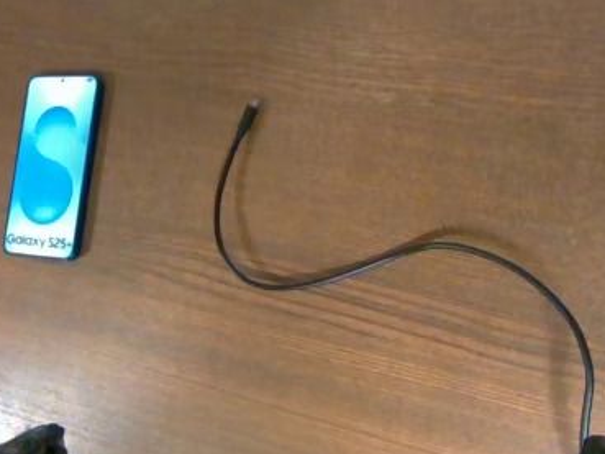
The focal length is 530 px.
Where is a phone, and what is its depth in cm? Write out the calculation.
Position in the image: (61, 104)
Opposite edges: (40, 256), (66, 76)
Apparent size = sqrt((66 - 40)^2 + (256 - 76)^2) = 182 px
True size: about 15.8 cm
Depth = focal length * true size / apparent size = 530 * 15.8 / 182 = 46.0 cm
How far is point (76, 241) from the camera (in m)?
0.444
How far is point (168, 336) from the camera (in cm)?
41.9
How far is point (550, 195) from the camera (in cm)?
36.0
